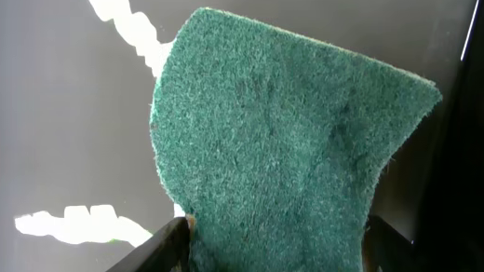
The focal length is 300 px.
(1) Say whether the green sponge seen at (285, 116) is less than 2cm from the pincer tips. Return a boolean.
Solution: false
